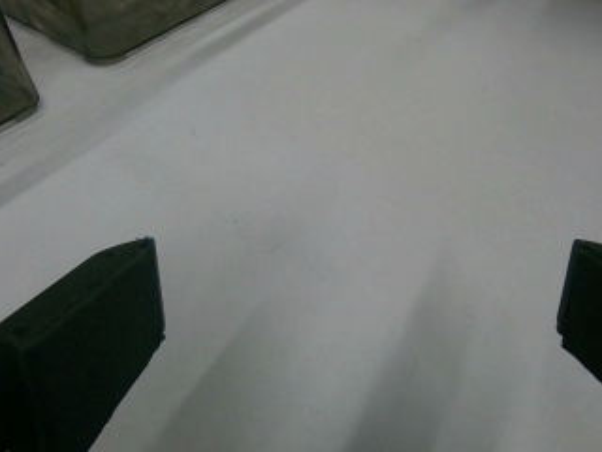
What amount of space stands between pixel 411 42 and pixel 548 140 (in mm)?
100

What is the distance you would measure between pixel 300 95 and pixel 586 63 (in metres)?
0.20

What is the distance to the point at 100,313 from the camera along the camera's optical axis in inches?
2.68

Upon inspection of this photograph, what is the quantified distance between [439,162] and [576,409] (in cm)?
10.9

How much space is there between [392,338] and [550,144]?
14.5cm

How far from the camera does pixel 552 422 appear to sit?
0.394 feet

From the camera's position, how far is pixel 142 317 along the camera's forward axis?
0.08 m

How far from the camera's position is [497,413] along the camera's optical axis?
0.395 feet

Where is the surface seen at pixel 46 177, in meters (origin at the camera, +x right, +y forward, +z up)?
(-0.093, 0.154, 0.018)

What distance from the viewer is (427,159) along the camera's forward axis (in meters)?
0.18

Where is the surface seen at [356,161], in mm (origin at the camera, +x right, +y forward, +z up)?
(25, 178, 28)

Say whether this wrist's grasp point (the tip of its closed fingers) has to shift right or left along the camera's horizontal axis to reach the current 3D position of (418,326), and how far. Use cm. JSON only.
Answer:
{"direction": "right", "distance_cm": 2.3}

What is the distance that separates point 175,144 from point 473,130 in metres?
0.14

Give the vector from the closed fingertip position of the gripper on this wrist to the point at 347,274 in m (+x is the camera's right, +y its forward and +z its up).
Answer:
(0.000, 0.031, -0.009)

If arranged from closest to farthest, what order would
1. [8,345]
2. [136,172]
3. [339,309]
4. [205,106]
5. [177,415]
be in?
1. [8,345]
2. [177,415]
3. [339,309]
4. [136,172]
5. [205,106]

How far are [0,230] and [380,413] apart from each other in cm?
13.4

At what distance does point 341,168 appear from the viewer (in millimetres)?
174

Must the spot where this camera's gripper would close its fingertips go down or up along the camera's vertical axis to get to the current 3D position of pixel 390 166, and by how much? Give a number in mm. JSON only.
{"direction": "up", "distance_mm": 34}

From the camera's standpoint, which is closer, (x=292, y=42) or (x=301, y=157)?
(x=301, y=157)

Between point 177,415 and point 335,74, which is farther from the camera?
point 335,74

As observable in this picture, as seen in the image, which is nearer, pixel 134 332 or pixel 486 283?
pixel 134 332

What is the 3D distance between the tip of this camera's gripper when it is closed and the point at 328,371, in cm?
3.8

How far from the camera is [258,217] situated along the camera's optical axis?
15.4 centimetres

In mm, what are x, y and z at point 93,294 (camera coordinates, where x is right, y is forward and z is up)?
(-33, 66, -11)

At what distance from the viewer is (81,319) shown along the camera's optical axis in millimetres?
64

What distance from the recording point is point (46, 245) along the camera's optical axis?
0.14 metres

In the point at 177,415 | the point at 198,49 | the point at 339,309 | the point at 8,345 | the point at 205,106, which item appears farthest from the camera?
the point at 198,49
